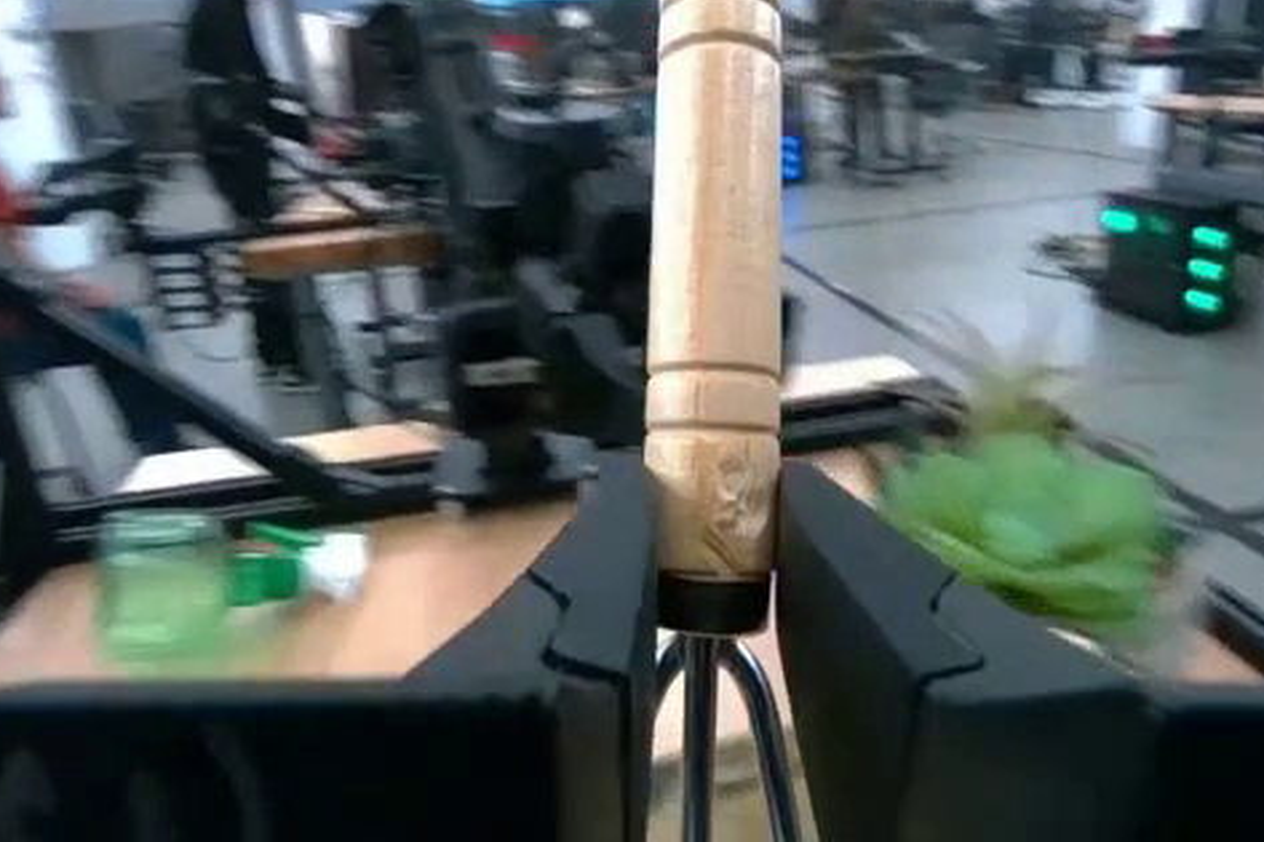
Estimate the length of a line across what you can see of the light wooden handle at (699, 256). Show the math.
Physical size: about 1.5 cm
Edge pixels: (653, 256), (778, 256)
Apparent size = 778 - 653 = 125 px
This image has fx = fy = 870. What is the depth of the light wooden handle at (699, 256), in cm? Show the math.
Distance = focal length * physical size / apparent size = 870 * 1.5 / 125 = 10.4 cm
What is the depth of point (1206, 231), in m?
3.106
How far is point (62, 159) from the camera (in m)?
1.630
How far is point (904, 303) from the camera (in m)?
3.765
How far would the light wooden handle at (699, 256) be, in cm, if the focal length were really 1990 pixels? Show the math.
Distance = focal length * physical size / apparent size = 1990 * 1.5 / 125 = 23.9 cm
